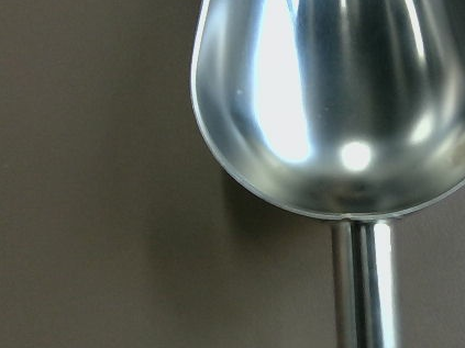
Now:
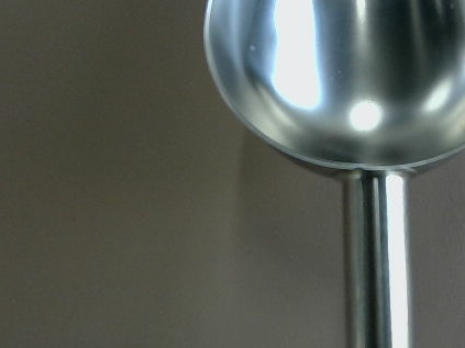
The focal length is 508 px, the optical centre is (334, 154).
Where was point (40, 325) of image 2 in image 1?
out of view
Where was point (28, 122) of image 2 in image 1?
out of view
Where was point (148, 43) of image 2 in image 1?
out of view
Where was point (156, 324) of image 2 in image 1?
out of view
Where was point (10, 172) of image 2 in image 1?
out of view
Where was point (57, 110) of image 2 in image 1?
out of view
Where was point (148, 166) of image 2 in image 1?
out of view
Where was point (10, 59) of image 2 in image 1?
out of view
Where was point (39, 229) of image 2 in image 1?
out of view
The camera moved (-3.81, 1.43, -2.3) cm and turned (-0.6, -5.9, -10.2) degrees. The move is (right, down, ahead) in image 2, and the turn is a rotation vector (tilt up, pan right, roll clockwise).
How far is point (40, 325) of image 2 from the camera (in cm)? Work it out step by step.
In image 1: out of view, so can't triangulate
Depth ≈ 22.3 cm
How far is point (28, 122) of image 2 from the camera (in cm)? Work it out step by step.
In image 1: out of view, so can't triangulate
Depth ≈ 23.2 cm
